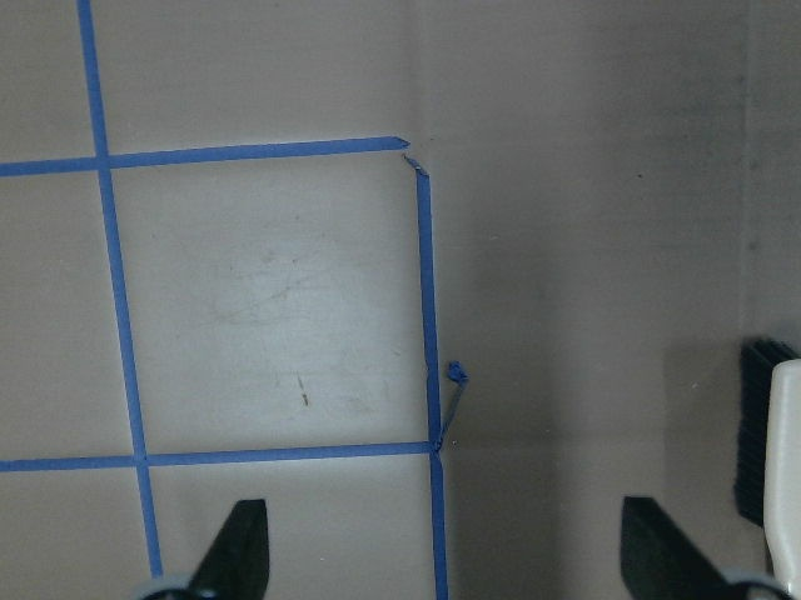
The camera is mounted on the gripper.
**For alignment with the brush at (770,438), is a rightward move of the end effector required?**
yes

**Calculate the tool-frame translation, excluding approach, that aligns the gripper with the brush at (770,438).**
24.1 centimeters to the right and 6.4 centimeters down

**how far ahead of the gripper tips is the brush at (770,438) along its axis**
approx. 23.9 centimeters

